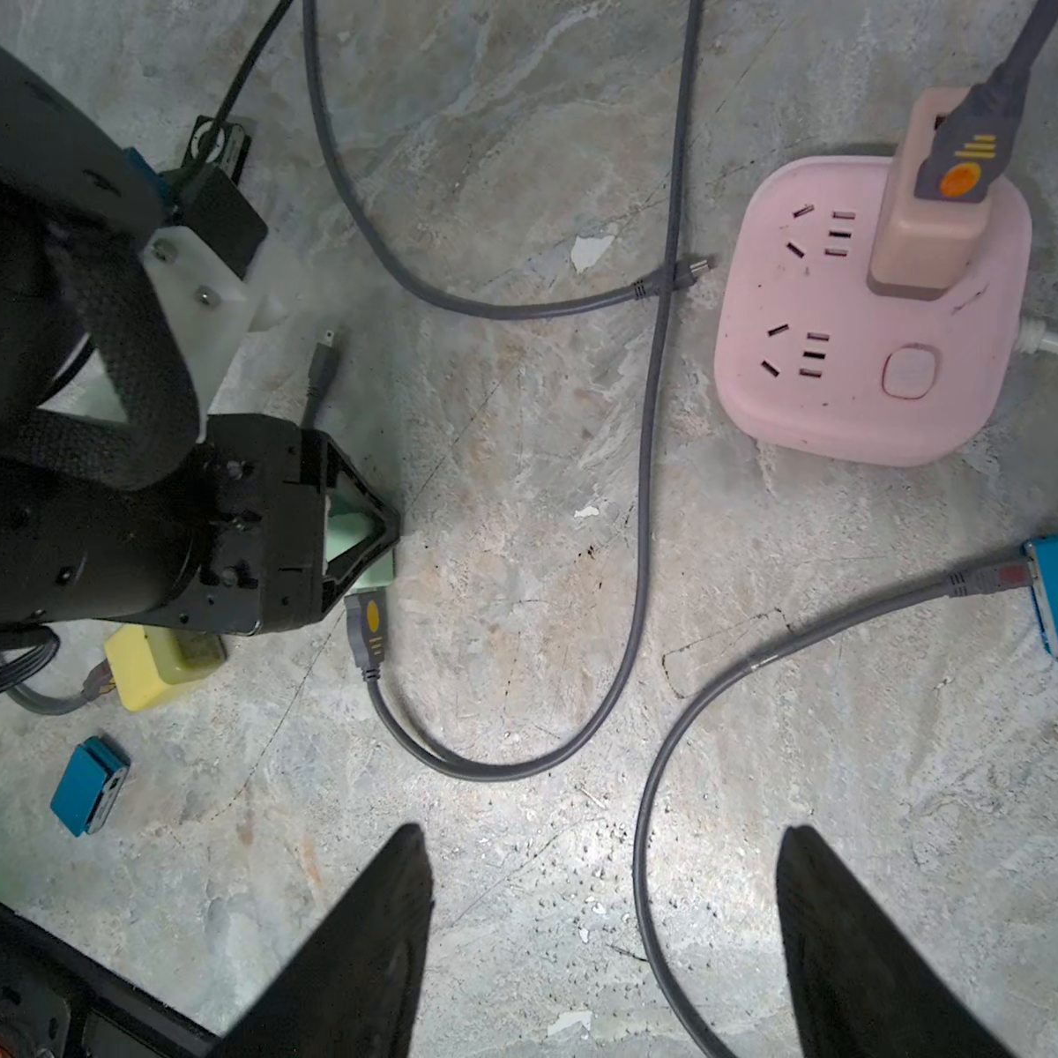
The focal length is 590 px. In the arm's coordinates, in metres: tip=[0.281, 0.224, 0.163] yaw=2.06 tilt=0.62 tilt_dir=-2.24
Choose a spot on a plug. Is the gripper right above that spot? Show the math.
Plug: pixel (930, 233)
Spot straight below the gripper: (703, 695)
Gap right in the picture ~ 0.074 m
Gap up in the picture ~ 0.137 m
Picture right, in the arm's axes = (cos(yaw), sin(yaw)) = (cos(2.06), sin(2.06)) = (-0.470, 0.883)
Picture up, in the arm's axes = (-sin(yaw), cos(yaw)) = (-0.883, -0.470)
Move = gap right * picture right + gap up * picture up = 0.074 * (-0.470, 0.883) + 0.137 * (-0.883, -0.470) = (-0.156, 0.001) m
Goal = tip + move = (0.281, 0.224) + (-0.156, 0.001) = (0.125, 0.225) m
Distance to move = sqrt((-0.156)**2 + 0.001**2) = 0.156 m
Lined up (within 0.02 m)? 0.156 >= 0.02, so no
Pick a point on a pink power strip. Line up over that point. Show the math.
Pink power strip: pixel (860, 376)
Spot straight below the gripper: (703, 695)
Gap right in the picture ~ 0.060 m
Gap up in the picture ~ 0.111 m
Picture right, in the arm's axes = (cos(yaw), sin(yaw)) = (cos(2.06), sin(2.06)) = (-0.470, 0.883)
Picture up, in the arm's axes = (-sin(yaw), cos(yaw)) = (-0.883, -0.470)
Move = gap right * picture right + gap up * picture up = 0.060 * (-0.470, 0.883) + 0.111 * (-0.883, -0.470) = (-0.126, 0.001) m
Goal = tip + move = (0.281, 0.224) + (-0.126, 0.001) = (0.155, 0.225) m
Distance to move = sqrt((-0.126)**2 + 0.001**2) = 0.126 m
Lined up already (within 0.02 m)? 0.126 >= 0.02, so no
